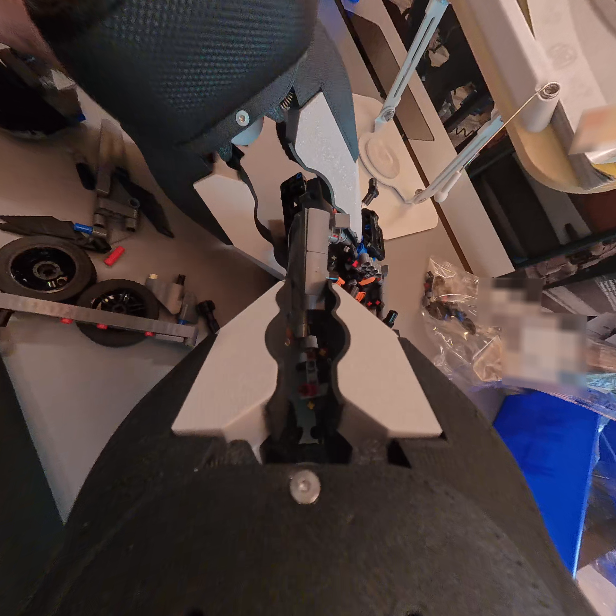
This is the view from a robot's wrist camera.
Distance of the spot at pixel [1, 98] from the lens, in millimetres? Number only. 160
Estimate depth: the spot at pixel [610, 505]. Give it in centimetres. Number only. 30.2
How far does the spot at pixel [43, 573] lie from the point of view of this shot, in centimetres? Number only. 11.9
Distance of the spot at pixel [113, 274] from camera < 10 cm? No
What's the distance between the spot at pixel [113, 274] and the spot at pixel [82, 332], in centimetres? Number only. 4.6
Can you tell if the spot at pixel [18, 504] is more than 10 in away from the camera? No
